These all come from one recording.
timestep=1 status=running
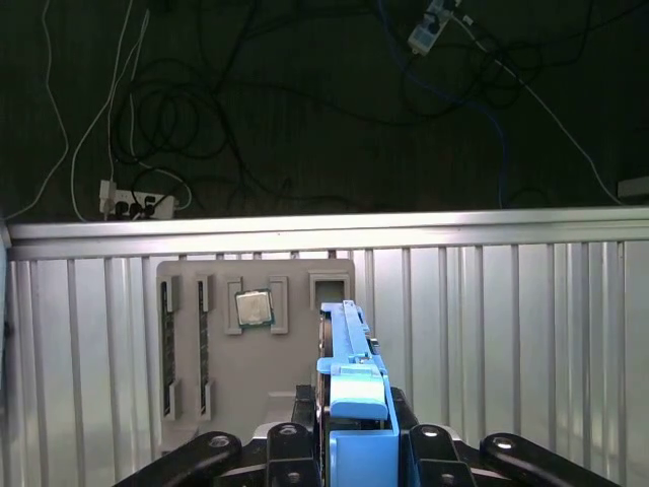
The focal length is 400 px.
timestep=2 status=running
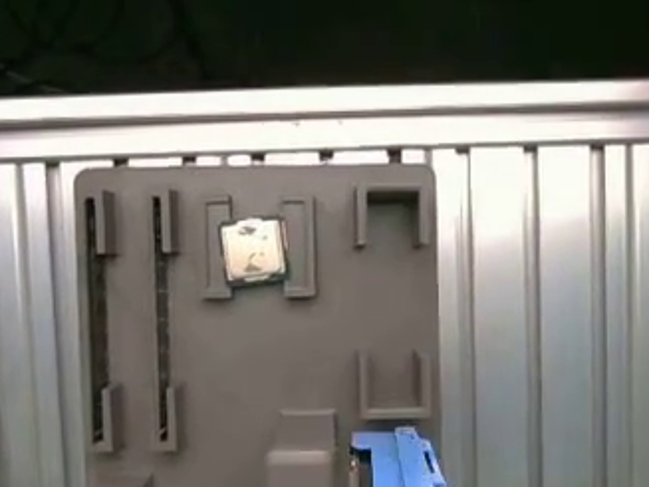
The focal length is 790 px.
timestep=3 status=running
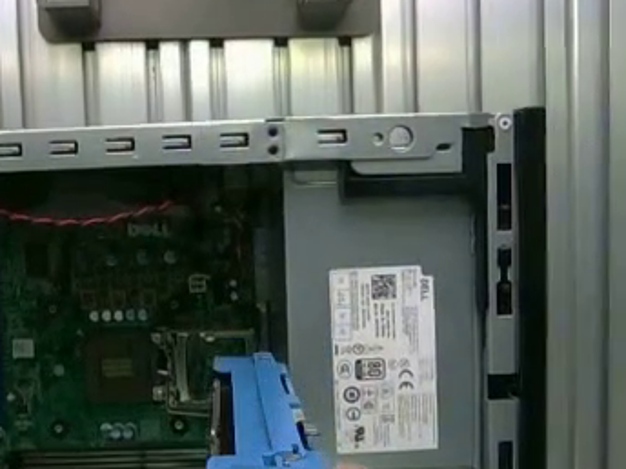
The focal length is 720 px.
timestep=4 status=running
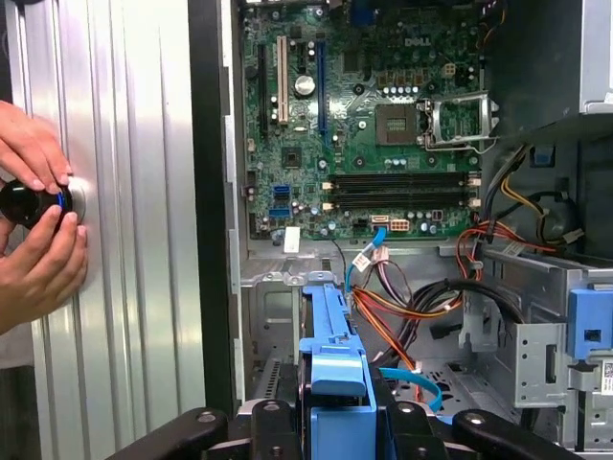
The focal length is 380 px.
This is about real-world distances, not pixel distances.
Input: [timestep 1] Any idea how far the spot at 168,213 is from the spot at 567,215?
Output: About 1123 millimetres.
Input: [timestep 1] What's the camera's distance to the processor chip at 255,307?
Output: About 411 millimetres.
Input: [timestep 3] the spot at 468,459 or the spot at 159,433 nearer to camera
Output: The spot at 468,459.
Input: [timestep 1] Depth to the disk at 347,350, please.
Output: About 169 millimetres.
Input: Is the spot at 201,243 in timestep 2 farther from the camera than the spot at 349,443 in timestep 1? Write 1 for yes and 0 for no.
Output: 1
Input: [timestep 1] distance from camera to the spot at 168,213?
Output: About 1261 millimetres.
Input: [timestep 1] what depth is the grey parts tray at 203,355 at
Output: About 412 millimetres.
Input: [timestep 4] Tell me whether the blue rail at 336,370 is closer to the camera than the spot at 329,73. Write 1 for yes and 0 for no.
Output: 1
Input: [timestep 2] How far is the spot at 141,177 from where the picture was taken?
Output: About 461 millimetres.
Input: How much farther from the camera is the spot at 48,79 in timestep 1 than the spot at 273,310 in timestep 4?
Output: 823 millimetres.
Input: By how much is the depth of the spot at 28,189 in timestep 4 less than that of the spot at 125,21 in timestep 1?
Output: 868 millimetres.
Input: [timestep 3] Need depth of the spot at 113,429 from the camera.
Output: About 426 millimetres.
